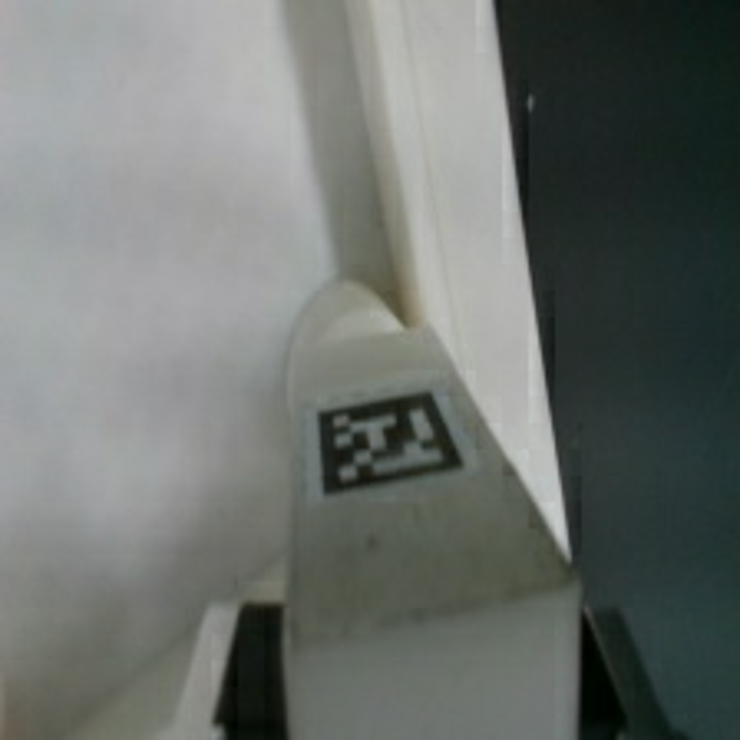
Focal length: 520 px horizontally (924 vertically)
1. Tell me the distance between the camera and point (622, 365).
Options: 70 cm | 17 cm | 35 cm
17 cm
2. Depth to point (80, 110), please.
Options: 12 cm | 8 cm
12 cm
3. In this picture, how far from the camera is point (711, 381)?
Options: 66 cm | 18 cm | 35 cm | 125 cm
18 cm
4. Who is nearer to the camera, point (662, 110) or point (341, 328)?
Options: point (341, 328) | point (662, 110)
point (341, 328)
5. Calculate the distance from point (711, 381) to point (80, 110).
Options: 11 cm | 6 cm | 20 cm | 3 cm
20 cm
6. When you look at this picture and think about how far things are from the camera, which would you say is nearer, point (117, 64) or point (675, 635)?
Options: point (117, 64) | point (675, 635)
point (117, 64)
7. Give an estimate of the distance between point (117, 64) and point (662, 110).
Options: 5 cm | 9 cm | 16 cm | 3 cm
16 cm
